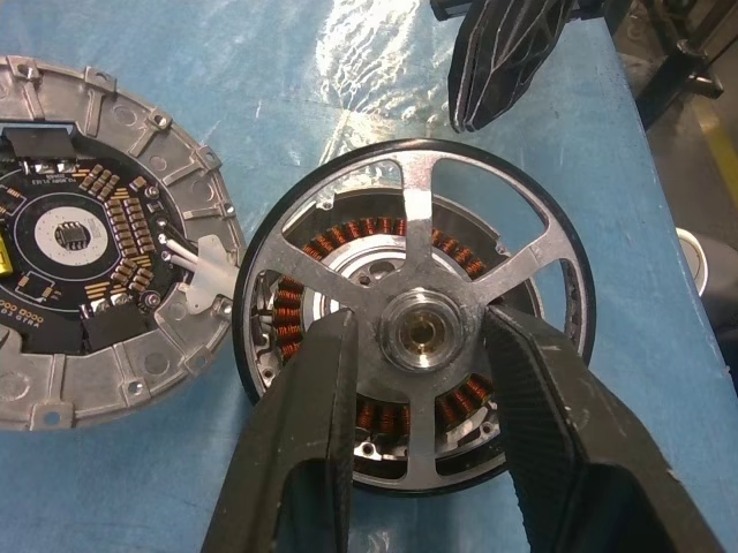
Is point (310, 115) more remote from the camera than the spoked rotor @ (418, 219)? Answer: Yes
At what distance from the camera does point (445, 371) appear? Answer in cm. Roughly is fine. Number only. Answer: 10
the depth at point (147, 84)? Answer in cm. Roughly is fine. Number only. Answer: 23
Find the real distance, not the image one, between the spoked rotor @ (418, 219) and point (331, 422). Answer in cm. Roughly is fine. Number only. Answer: 5
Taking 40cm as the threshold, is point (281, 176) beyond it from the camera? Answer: No
